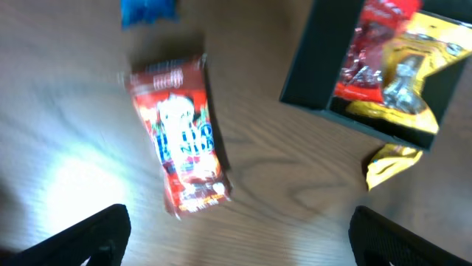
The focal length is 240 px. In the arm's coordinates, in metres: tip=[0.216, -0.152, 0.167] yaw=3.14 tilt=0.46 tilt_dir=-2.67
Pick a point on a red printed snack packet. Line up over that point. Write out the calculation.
Red printed snack packet: pixel (166, 88)
Spot straight below the gripper: (176, 136)
Offset right in the picture: about -0.006 m
Offset up in the picture: about 0.043 m
Picture right, in the arm's axes = (cos(yaw), sin(yaw)) = (cos(3.14), sin(3.14)) = (-1.000, 0.002)
Picture up, in the arm's axes = (-sin(yaw), cos(yaw)) = (-0.002, -1.000)
Move = offset right * picture right + offset up * picture up = -0.006 * (-1.000, 0.002) + 0.043 * (-0.002, -1.000) = (0.006, -0.043) m
New position = tip + move = (0.216, -0.152) + (0.006, -0.043) = (0.222, -0.195) m
Length of the move = sqrt(0.006^2 + (-0.043)^2) = 0.043 m
Lined up before moving (within 0.02 m)? 0.043 >= 0.02, so no
